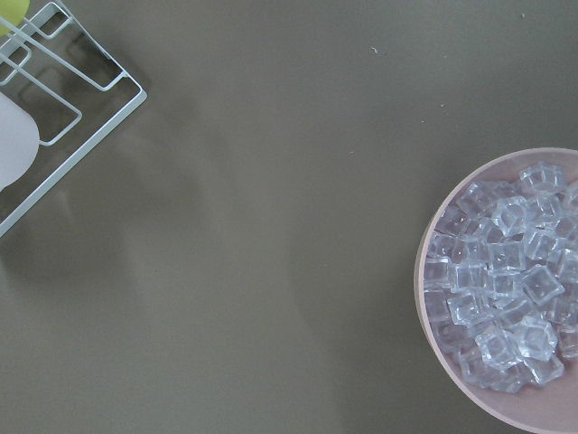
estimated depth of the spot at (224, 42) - 41 cm.
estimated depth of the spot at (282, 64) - 41 cm.
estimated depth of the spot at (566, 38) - 41 cm.
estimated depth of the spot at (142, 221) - 39 cm.
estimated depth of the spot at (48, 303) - 38 cm.
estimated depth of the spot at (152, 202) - 39 cm.
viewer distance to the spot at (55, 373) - 37 cm.
